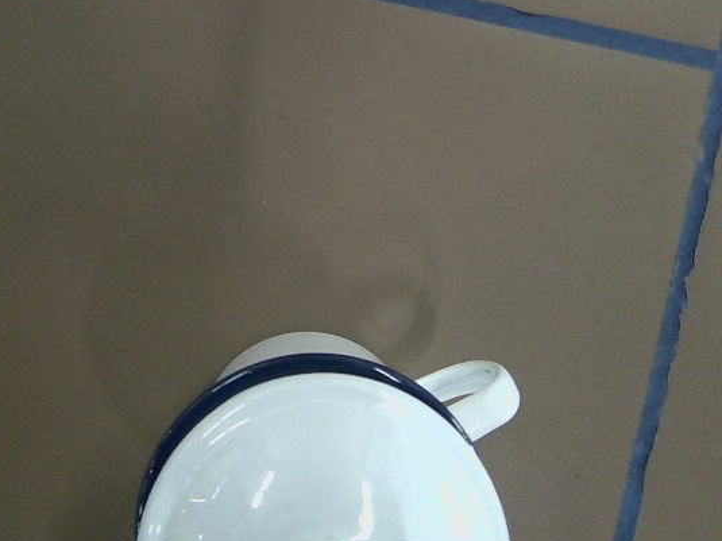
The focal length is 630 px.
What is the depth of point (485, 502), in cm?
17.0
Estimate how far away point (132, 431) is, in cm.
29.0
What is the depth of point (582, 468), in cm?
29.0
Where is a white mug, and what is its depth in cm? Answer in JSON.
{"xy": [317, 474], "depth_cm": 15.9}
